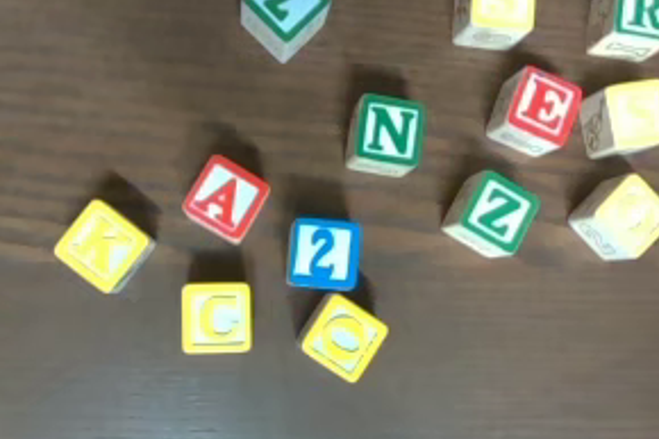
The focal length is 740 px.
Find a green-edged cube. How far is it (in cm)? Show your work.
Position in the image: (494, 210)
Opposite edges: (457, 195), (526, 235)
Size in the image = sqrt((526 - 457)^2 + (235 - 195)^2) = 80 px
Physical size ≈ 3.6 cm
Depth = focal length * physical size / size in the image = 740 * 3.6 / 80 = 33.3 cm
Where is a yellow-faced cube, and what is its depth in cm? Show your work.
Position in the image: (341, 337)
Opposite edges: (311, 317), (372, 356)
Size in the image = sqrt((372 - 311)^2 + (356 - 317)^2) = 72 px
Physical size ≈ 3.2 cm
Depth = focal length * physical size / size in the image = 740 * 3.2 / 72 = 32.9 cm
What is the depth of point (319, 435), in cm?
35.5
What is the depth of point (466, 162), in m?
0.368
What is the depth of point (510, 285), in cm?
36.8
